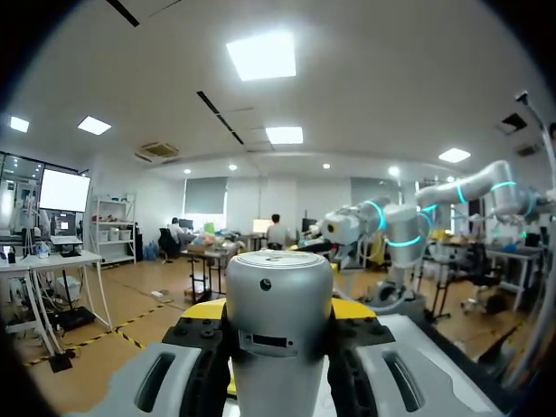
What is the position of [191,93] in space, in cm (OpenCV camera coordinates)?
(-109.4, -146.1, 192.2)

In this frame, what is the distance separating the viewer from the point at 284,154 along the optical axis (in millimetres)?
3914

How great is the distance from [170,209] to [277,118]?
13.577 ft

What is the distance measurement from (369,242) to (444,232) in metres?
2.053

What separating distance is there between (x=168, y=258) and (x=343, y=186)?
5113 mm

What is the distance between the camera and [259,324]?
68 mm

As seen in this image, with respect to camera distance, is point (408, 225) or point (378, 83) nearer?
point (408, 225)

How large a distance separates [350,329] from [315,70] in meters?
2.219

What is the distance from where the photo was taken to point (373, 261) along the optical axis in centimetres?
416.9

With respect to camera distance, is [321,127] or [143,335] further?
[321,127]

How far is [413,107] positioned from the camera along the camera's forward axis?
184.7 centimetres

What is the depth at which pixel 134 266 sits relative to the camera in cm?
325.8

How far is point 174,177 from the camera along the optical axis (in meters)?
5.056

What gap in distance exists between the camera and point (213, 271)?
3.290 metres

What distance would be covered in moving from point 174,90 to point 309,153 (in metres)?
2.852

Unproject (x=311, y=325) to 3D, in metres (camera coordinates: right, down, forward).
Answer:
(0.014, 0.048, 0.068)

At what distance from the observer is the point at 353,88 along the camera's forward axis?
5.997ft

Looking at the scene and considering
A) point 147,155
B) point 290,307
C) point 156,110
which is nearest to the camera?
point 290,307

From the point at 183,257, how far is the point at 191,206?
1.463 metres

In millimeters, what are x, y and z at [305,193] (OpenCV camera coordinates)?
(706, -403, 4964)

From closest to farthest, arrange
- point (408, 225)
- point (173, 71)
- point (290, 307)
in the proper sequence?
point (290, 307)
point (408, 225)
point (173, 71)

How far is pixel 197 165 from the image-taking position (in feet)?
14.225

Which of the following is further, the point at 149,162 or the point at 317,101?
the point at 149,162
